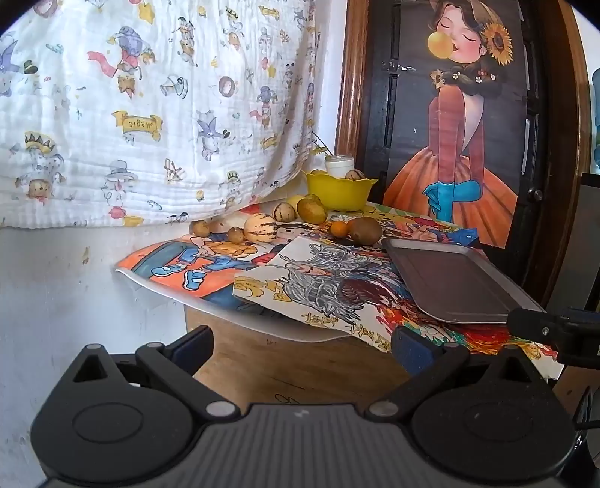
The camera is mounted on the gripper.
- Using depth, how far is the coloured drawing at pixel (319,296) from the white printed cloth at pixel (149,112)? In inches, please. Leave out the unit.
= 10.9
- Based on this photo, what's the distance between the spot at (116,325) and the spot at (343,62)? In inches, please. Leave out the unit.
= 37.3
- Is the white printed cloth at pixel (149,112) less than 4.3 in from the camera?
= no
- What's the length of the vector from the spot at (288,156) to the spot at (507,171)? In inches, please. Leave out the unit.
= 35.9
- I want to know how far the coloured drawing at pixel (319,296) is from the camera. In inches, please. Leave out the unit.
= 10.6
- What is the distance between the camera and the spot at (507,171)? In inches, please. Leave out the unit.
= 34.1
